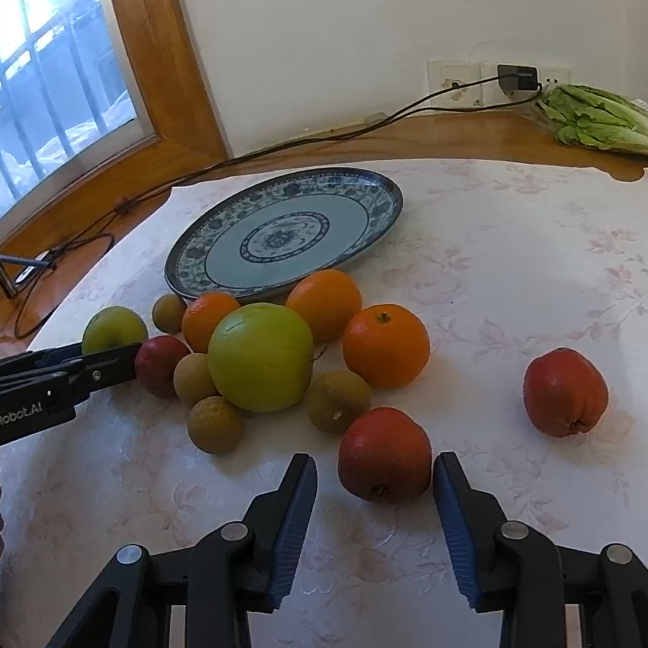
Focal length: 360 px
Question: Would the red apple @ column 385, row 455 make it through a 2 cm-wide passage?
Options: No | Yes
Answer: No

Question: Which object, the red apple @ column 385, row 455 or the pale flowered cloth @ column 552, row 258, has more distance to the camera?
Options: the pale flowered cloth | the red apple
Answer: the pale flowered cloth

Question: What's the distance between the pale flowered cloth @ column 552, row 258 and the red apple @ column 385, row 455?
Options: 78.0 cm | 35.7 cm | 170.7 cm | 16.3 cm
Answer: 16.3 cm

